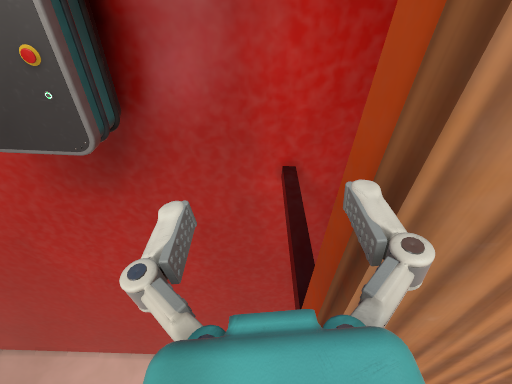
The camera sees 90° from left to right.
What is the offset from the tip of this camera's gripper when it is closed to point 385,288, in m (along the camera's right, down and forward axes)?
(0.032, 0.023, -0.047)

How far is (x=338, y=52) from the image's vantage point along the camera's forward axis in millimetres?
863

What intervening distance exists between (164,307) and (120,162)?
1233mm

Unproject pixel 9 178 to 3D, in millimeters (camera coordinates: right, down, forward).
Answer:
(-1172, -64, 1218)

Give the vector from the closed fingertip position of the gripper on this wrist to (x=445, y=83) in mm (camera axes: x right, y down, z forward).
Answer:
(97, -63, 18)

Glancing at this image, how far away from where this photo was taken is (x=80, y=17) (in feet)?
2.352

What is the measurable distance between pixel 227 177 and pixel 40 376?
2898 mm

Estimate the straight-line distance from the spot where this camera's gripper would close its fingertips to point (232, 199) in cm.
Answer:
116.8

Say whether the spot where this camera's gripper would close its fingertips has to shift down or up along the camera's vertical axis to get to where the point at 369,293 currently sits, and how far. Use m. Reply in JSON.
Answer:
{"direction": "down", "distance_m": 0.024}

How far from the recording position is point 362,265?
0.230 meters

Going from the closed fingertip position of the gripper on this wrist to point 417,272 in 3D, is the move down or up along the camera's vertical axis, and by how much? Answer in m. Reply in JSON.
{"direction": "down", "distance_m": 0.020}

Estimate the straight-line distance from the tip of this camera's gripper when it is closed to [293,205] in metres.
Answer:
0.838

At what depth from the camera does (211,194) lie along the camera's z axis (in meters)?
1.263

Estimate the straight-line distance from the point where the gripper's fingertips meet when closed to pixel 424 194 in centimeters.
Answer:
11.5

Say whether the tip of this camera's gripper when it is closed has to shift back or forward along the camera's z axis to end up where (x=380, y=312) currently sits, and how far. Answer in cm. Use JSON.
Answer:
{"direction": "back", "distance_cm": 4.9}

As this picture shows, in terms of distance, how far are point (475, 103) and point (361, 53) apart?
2.894ft

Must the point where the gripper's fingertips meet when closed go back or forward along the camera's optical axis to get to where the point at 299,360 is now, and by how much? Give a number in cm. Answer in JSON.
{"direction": "back", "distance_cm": 6.9}

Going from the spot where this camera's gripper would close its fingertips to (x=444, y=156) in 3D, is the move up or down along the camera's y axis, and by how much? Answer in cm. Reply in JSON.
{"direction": "up", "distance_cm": 2.5}

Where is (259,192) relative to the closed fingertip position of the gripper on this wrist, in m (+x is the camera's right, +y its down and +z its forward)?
(0.012, -0.002, 1.131)

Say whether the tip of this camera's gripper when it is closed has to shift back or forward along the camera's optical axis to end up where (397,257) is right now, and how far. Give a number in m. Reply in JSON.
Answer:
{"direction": "back", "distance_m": 0.039}
